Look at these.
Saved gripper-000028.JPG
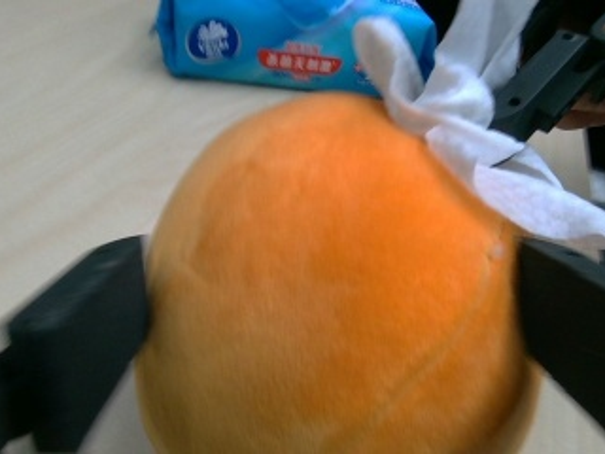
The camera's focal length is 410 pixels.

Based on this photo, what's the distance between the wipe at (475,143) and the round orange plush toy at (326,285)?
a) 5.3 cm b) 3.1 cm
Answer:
a
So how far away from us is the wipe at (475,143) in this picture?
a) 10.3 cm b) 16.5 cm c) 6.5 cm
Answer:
a
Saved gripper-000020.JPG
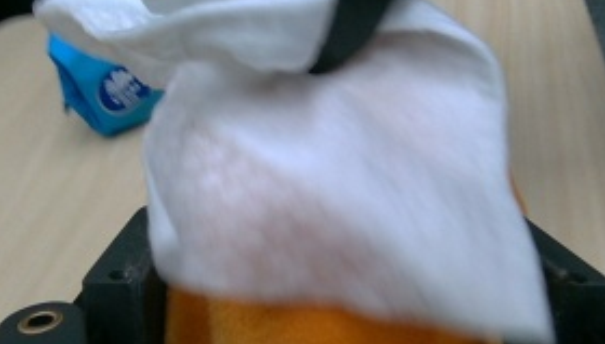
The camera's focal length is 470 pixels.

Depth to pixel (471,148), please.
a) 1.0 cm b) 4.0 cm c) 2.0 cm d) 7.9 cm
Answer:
d
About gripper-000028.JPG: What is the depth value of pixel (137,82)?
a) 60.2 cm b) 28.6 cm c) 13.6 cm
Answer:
b
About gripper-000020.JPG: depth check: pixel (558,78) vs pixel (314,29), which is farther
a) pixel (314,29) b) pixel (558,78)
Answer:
b
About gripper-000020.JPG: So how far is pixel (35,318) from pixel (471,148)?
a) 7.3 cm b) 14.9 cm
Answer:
a
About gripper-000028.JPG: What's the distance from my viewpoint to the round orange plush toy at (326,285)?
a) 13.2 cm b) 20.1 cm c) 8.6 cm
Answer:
c
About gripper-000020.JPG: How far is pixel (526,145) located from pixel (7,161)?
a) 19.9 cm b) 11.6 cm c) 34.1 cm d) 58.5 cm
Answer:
c
